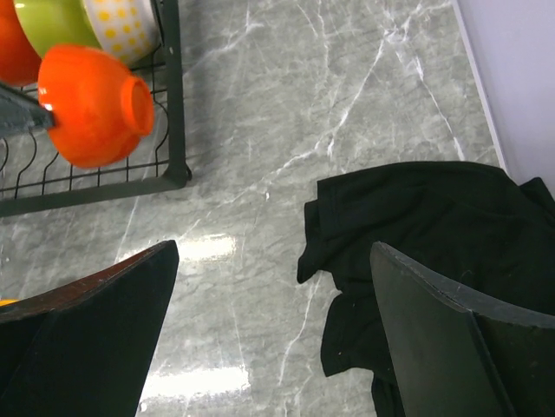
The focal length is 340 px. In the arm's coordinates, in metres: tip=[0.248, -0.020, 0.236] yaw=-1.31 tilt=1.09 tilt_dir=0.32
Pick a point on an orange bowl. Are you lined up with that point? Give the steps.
Orange bowl: pixel (101, 104)
Going straight down, the gripper lands at: (306, 265)
Error right in the picture ≈ -0.155 m
Error up in the picture ≈ 0.123 m
Picture right, in the arm's axes = (cos(yaw), sin(yaw)) = (cos(-1.31), sin(-1.31)) = (0.258, -0.966)
Picture up, in the arm's axes = (-sin(yaw), cos(yaw)) = (0.966, 0.258)
Move = error right · picture right + error up · picture up = -0.155 · (0.258, -0.966) + 0.123 · (0.966, 0.258) = (0.079, 0.181) m
Target = tip + move = (0.248, -0.020) + (0.079, 0.181) = (0.327, 0.161) m
Distance to move = √(0.079² + 0.181²) = 0.197 m
Lined up (within 0.02 m)? 0.197 ≥ 0.02, so no
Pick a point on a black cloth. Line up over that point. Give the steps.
Black cloth: pixel (480, 229)
Going straight down, the gripper lands at: (306, 265)
Error right in the picture ≈ 0.172 m
Error up in the picture ≈ 0.034 m
Picture right, in the arm's axes = (cos(yaw), sin(yaw)) = (cos(-1.31), sin(-1.31)) = (0.258, -0.966)
Picture up, in the arm's axes = (-sin(yaw), cos(yaw)) = (0.966, 0.258)
Move = error right · picture right + error up · picture up = 0.172 · (0.258, -0.966) + 0.034 · (0.966, 0.258) = (0.077, -0.157) m
Target = tip + move = (0.248, -0.020) + (0.077, -0.157) = (0.325, -0.177) m
Distance to move = √(0.077² + (-0.157)²) = 0.175 m
Lined up before the move (within 0.02 m)? 0.175 ≥ 0.02, so no
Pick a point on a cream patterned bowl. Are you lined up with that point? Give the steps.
Cream patterned bowl: pixel (124, 25)
Going straight down, the gripper lands at: (306, 265)
Error right in the picture ≈ -0.182 m
Error up in the picture ≈ 0.245 m
Picture right, in the arm's axes = (cos(yaw), sin(yaw)) = (cos(-1.31), sin(-1.31)) = (0.258, -0.966)
Picture up, in the arm's axes = (-sin(yaw), cos(yaw)) = (0.966, 0.258)
Move = error right · picture right + error up · picture up = -0.182 · (0.258, -0.966) + 0.245 · (0.966, 0.258) = (0.190, 0.239) m
Target = tip + move = (0.248, -0.020) + (0.190, 0.239) = (0.438, 0.219) m
Distance to move = √(0.190² + 0.239²) = 0.305 m
Lined up (within 0.02 m)? 0.305 ≥ 0.02, so no
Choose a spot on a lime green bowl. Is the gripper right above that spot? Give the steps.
Lime green bowl: pixel (50, 22)
Going straight down, the gripper lands at: (306, 265)
Error right in the picture ≈ -0.259 m
Error up in the picture ≈ 0.249 m
Picture right, in the arm's axes = (cos(yaw), sin(yaw)) = (cos(-1.31), sin(-1.31)) = (0.258, -0.966)
Picture up, in the arm's axes = (-sin(yaw), cos(yaw)) = (0.966, 0.258)
Move = error right · picture right + error up · picture up = -0.259 · (0.258, -0.966) + 0.249 · (0.966, 0.258) = (0.174, 0.314) m
Target = tip + move = (0.248, -0.020) + (0.174, 0.314) = (0.422, 0.294) m
Distance to move = √(0.174² + 0.314²) = 0.359 m
Lined up (within 0.02 m)? 0.359 ≥ 0.02, so no
